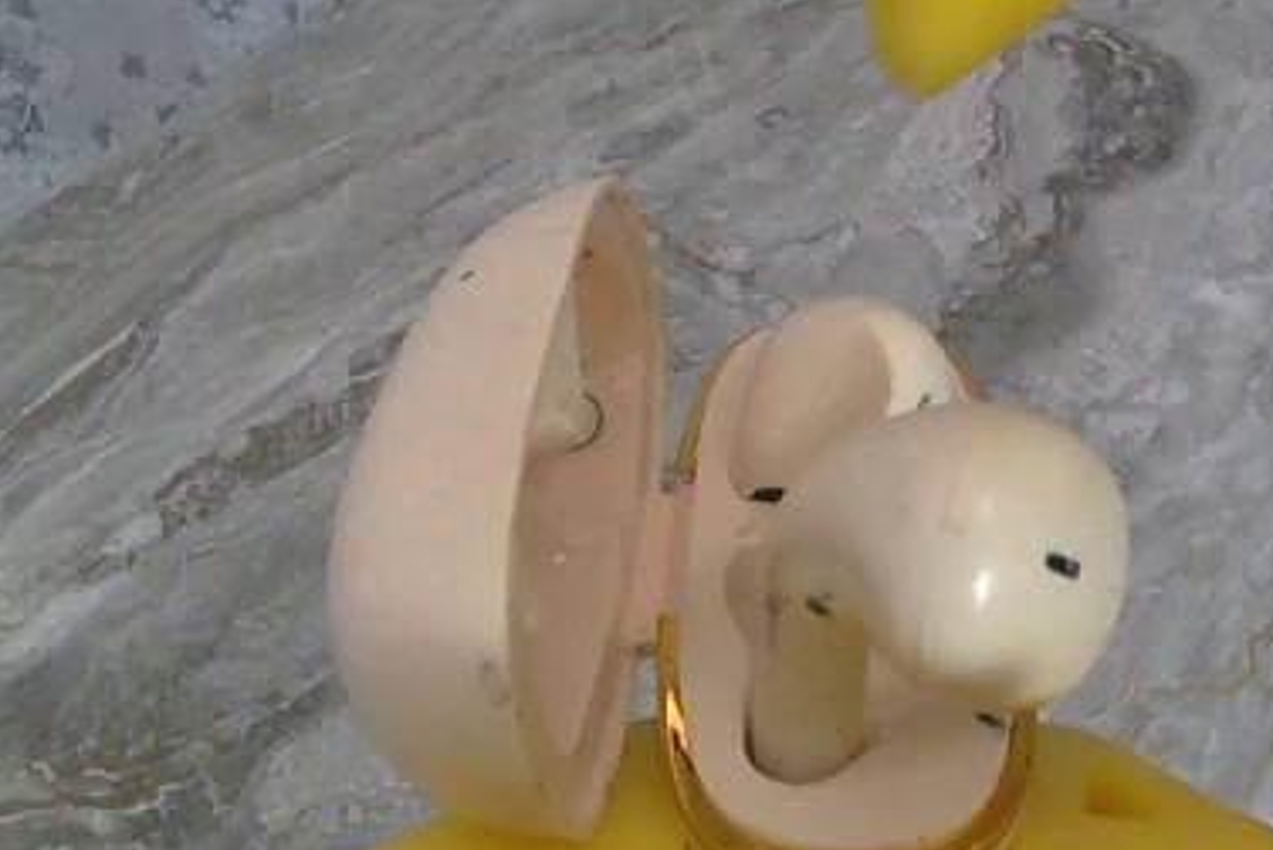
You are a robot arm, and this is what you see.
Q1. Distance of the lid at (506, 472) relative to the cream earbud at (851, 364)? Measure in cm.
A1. 2.2

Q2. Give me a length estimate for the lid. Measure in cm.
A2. 3.5

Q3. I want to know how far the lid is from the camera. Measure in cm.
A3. 6.8

